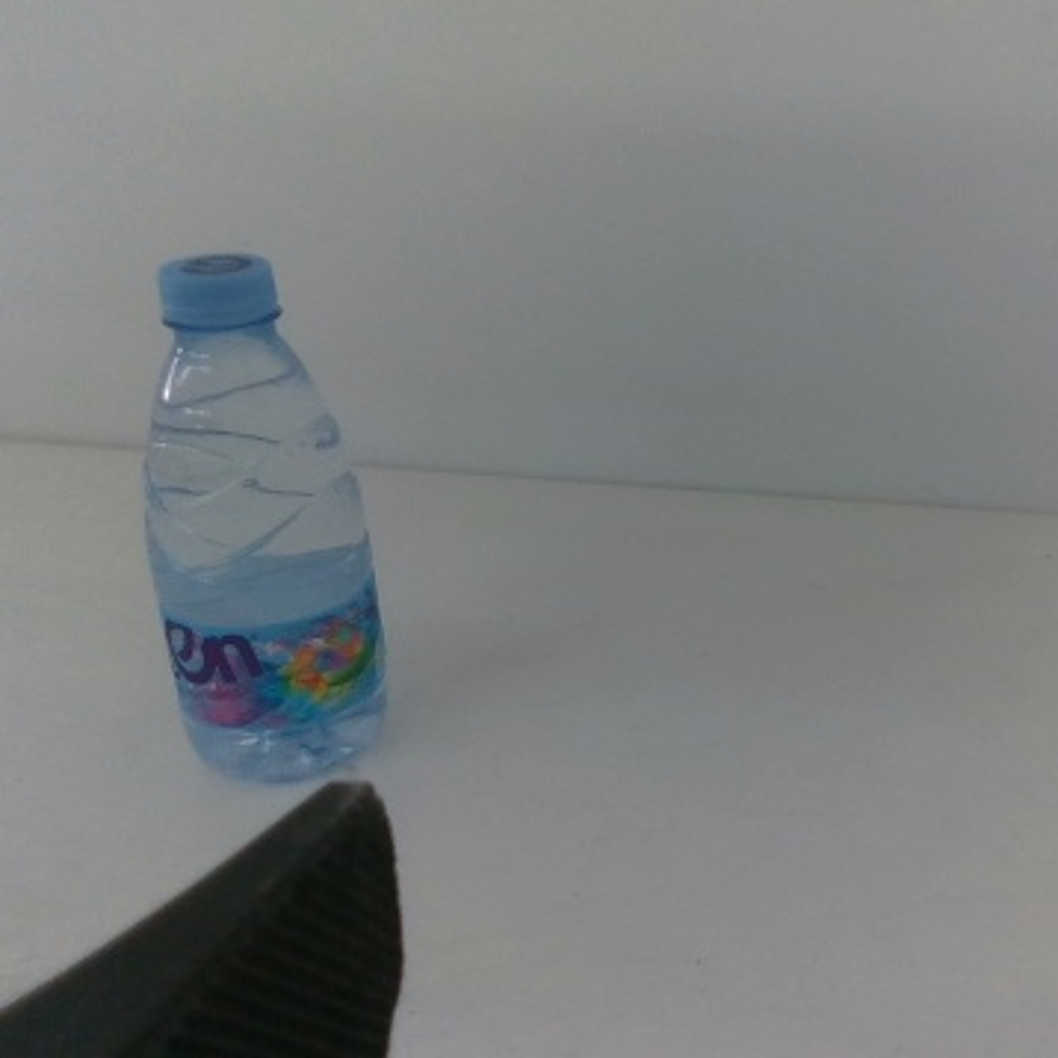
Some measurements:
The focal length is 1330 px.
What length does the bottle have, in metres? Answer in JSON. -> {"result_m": 0.17}
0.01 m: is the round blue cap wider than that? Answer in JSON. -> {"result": true}
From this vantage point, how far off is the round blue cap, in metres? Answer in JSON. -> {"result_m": 0.38}
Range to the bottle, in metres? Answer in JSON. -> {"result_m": 0.40}
